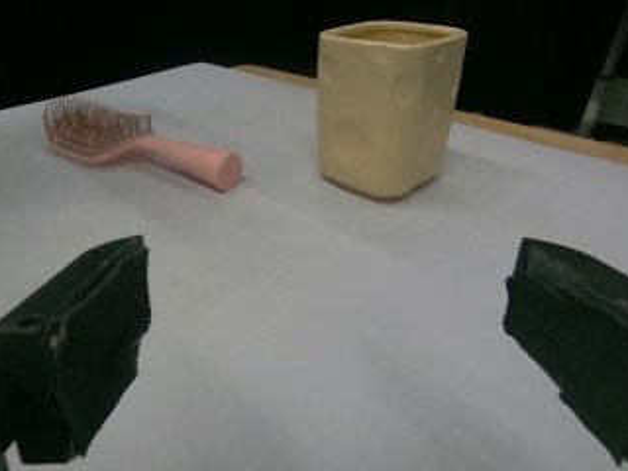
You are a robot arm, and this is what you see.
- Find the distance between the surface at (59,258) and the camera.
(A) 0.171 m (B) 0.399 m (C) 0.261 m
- (C) 0.261 m
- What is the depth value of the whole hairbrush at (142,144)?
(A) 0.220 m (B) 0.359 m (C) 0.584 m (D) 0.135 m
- (B) 0.359 m
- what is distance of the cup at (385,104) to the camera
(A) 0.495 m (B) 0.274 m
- (B) 0.274 m
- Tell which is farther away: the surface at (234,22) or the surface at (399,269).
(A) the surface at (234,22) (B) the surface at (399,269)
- (A) the surface at (234,22)
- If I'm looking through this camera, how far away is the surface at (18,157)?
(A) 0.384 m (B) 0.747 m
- (A) 0.384 m
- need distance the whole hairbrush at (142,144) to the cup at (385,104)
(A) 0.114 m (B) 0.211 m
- (B) 0.211 m
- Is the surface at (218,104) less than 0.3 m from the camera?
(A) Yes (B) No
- (B) No
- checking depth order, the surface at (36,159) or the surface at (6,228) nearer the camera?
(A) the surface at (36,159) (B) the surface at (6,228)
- (B) the surface at (6,228)
